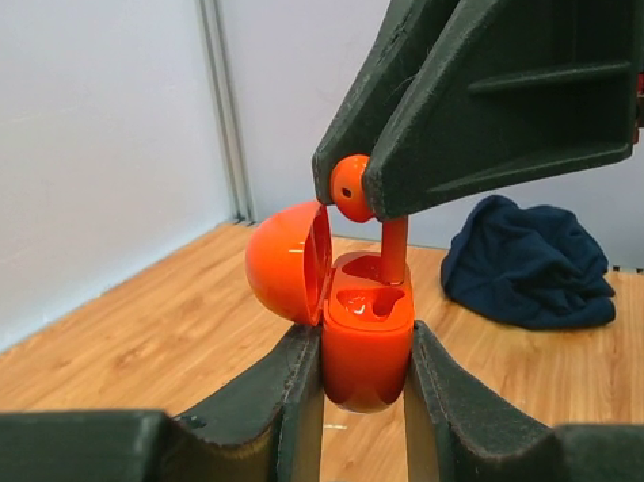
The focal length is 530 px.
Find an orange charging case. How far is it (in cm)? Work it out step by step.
Pixel: (364, 310)
Endpoints: (276, 312), (412, 300)
Apparent size = √((412 − 276)² + (312 − 300)²) = 137 px
Physical size ≈ 3.1 cm
Depth = focal length × physical size / apparent size = 530 × 3.1 / 137 = 12.0 cm
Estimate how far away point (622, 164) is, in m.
0.715
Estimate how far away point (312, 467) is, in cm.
10.9
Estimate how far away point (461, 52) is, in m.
0.115
